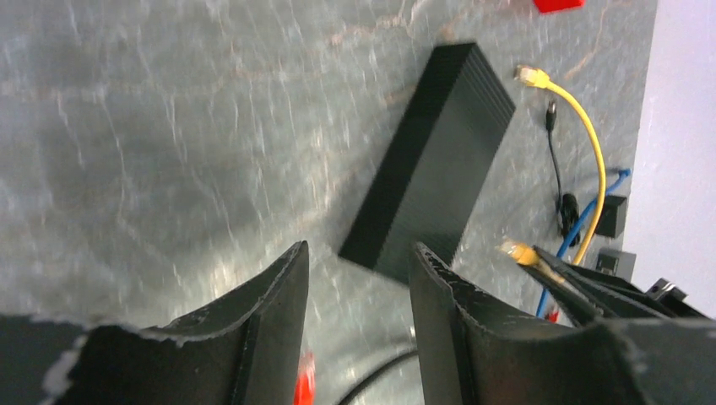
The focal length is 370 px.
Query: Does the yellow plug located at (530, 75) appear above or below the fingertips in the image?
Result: above
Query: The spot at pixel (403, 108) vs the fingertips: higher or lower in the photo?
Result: higher
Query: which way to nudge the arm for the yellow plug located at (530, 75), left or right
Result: right
